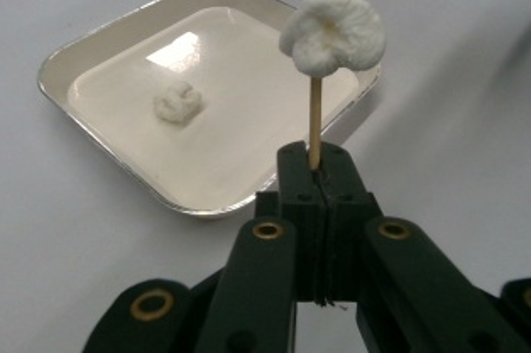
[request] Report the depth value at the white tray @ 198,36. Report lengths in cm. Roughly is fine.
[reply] approximately 25 cm
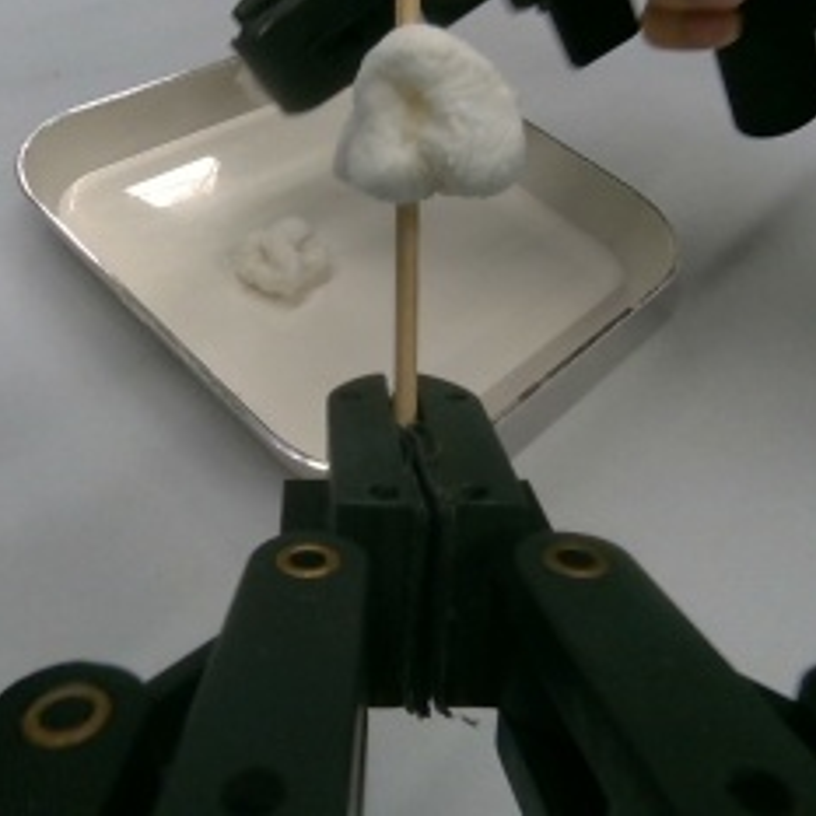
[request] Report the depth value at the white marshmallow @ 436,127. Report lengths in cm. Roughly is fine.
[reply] approximately 9 cm
